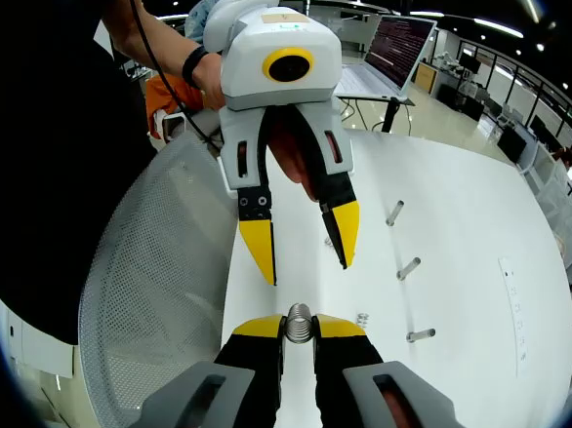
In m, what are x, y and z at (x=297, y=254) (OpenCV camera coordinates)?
(0.017, 0.063, 0.315)

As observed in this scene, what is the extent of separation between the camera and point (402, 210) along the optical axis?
1.186 feet

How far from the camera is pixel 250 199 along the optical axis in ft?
0.435

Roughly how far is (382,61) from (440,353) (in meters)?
0.726

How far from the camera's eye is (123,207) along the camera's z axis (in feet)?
0.659

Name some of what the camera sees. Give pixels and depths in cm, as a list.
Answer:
- silvery coiled metal spring (299, 315): 11.3 cm

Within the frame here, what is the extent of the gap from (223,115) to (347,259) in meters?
0.136

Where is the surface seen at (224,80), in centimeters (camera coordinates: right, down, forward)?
(-3.7, -8.0, 10.0)

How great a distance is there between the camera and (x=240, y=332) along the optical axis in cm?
8.2

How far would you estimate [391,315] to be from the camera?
0.244 metres

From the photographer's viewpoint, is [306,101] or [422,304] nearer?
[306,101]

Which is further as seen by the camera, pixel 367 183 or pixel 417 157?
pixel 417 157

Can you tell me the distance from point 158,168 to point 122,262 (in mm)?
138

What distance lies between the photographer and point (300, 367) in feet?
0.693

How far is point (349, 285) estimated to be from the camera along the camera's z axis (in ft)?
0.915

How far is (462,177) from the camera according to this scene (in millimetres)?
430

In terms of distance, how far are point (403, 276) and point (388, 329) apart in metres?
0.084

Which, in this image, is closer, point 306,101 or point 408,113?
point 306,101
